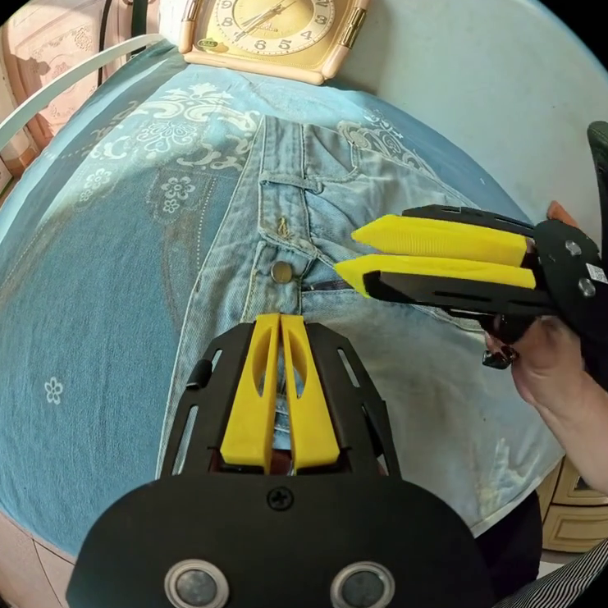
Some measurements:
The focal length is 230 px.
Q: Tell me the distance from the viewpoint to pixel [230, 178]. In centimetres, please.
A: 27.1 centimetres or so.
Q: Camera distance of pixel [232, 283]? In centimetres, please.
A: Close to 21.9 centimetres.
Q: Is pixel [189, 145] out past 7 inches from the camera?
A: Yep
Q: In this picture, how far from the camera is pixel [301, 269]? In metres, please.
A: Around 0.241 metres.
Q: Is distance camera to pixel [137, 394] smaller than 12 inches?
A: Yep
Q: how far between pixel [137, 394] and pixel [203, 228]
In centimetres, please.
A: ~18.6 centimetres
